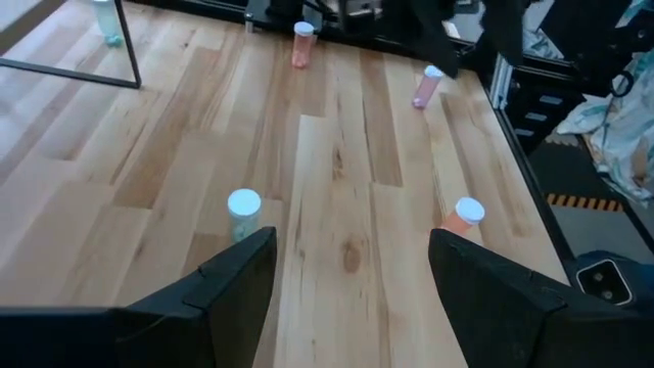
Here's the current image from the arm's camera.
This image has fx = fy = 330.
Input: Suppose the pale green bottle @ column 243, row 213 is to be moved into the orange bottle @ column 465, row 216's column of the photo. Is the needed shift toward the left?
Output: No
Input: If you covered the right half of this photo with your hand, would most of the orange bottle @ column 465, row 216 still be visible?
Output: No
